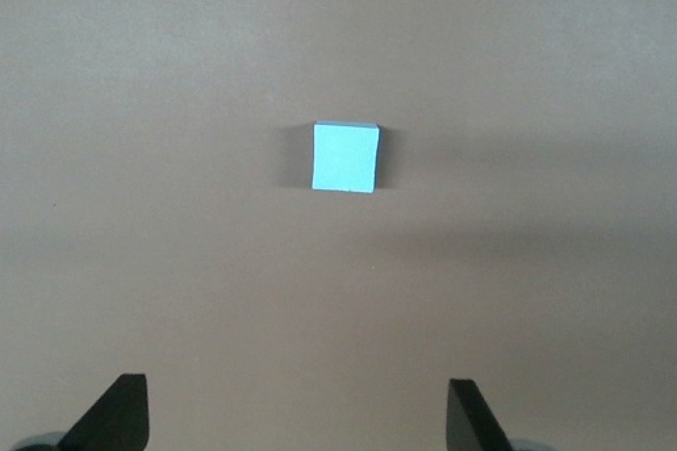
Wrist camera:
> Check the distance from my fingertips to the blue block seen at (x=345, y=146).
33.1 cm.
